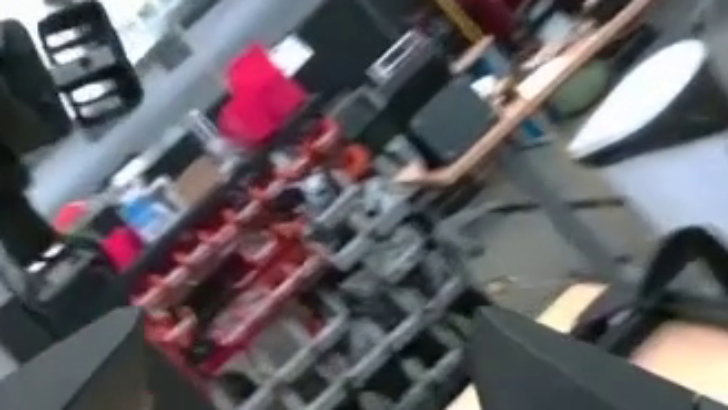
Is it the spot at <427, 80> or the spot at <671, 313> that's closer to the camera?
The spot at <671, 313>.
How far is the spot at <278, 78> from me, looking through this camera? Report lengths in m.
2.27 meters.
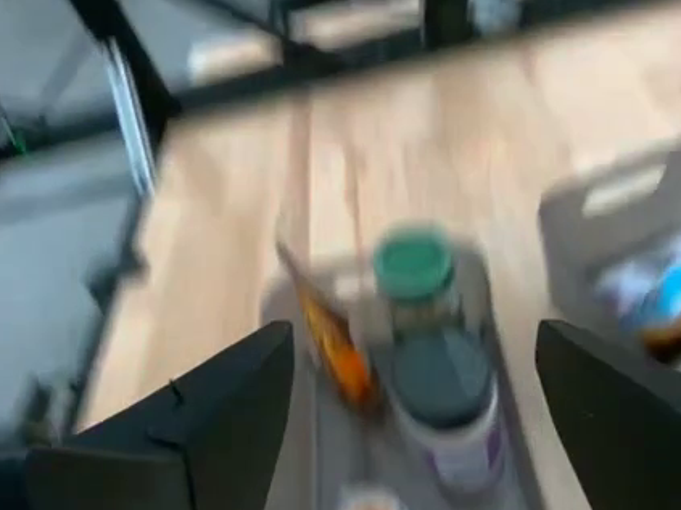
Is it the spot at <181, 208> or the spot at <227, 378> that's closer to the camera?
The spot at <227, 378>.
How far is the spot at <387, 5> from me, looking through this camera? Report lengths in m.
0.67 meters.
